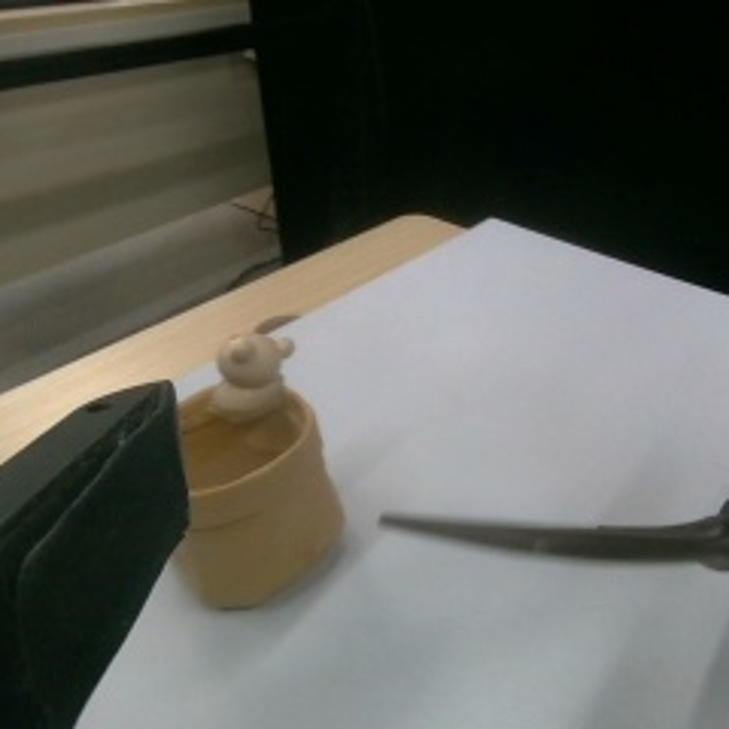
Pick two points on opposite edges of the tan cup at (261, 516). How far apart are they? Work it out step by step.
Physical size: about 8.0 cm
Edges: (261, 420), (261, 602)
Apparent size = 602 - 420 = 182 px
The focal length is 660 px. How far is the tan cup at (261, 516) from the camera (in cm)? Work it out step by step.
Distance = focal length * physical size / apparent size = 660 * 8.0 / 182 = 29.0 cm
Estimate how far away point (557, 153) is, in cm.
114.4
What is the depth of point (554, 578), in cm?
30.9
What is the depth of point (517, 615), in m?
0.293
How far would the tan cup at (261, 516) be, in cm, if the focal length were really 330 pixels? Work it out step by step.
Distance = focal length * physical size / apparent size = 330 * 8.0 / 182 = 14.5 cm
